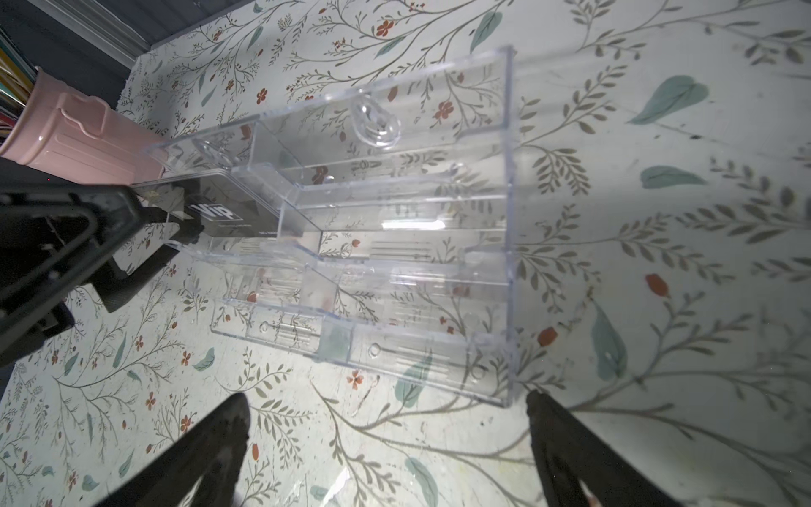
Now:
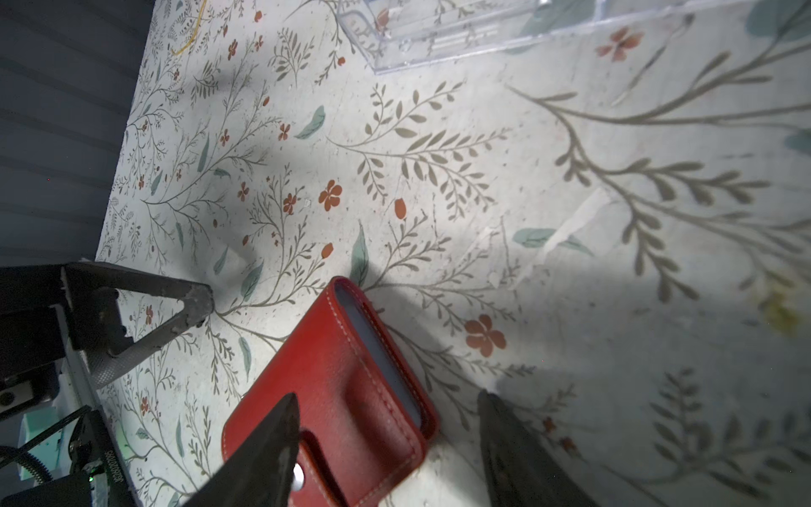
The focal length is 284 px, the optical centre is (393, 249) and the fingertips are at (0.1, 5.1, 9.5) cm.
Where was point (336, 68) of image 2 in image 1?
[224, 322]
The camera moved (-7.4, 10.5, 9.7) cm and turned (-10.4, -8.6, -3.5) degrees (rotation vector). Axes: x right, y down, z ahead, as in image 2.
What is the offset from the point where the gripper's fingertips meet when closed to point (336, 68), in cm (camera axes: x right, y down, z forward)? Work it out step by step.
In image 1: (224, 322)
Lens distortion: small, but non-square pixels can throw off triangulation
Depth by eye ≈ 17.1 cm
Right of the camera ≈ -3.4 cm
Down from the camera ≈ -10.1 cm
Offset = (right, down, depth) − fingertips = (-3.4, -10.1, 17.1) − (0.1, 5.1, 9.5) = (-3.5, -15.2, 7.6) cm
Is that point where the fingertips would close? no
